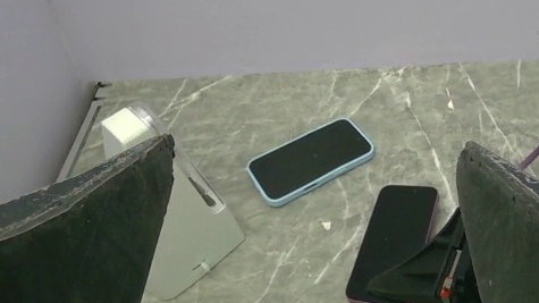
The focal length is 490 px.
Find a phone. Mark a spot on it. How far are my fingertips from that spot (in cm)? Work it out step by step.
Where the fingertips would meet: pixel (314, 149), depth ≈ 14.9 cm
Phone: pixel (294, 168), depth ≈ 60.0 cm
Ahead = object depth - fingertip depth = 60.0 - 14.9 = 45.1 cm
Right of the fingertips ≈ -4.3 cm
Down from the fingertips ≈ 7.7 cm
Distance = √(ahead² + right² + down²) = √(45.1² + (-4.3)² + 7.7²) = 46.0 cm
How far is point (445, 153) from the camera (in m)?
0.62
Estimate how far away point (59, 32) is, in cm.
69.5
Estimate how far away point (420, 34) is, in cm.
72.2
